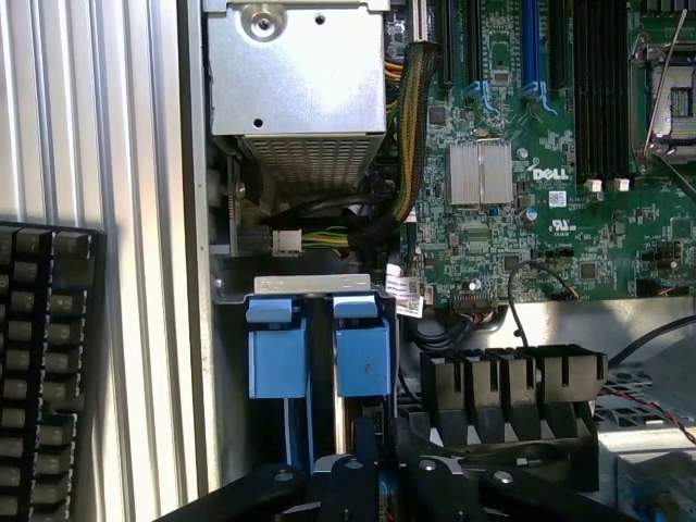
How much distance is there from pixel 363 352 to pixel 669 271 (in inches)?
10.72

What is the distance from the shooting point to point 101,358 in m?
0.309

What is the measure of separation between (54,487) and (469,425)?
0.268m

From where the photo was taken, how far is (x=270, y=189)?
0.707 feet

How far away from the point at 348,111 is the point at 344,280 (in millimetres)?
61

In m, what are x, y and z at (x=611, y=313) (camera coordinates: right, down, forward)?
(0.202, 0.037, 0.325)

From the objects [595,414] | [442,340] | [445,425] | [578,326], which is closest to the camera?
[445,425]

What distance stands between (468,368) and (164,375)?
0.725ft

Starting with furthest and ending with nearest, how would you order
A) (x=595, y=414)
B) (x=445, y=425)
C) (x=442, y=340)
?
(x=442, y=340)
(x=595, y=414)
(x=445, y=425)

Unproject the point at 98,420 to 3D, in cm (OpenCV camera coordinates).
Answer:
(-18.4, 11.4, 31.3)

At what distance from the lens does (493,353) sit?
0.244 meters

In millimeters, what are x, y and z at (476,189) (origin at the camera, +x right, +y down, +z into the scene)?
(89, -52, 293)

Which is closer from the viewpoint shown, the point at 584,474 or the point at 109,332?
the point at 584,474

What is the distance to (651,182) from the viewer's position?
310 mm

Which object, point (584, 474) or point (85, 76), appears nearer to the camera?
point (584, 474)

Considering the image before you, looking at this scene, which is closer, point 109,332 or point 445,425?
point 445,425

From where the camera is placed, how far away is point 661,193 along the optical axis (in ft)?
1.018

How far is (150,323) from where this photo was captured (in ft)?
1.032

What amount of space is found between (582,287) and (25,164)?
411mm

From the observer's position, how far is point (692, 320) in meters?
0.286

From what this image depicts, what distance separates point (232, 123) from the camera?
0.149 m

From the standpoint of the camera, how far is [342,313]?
16.0cm

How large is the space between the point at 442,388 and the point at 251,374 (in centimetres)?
11.4
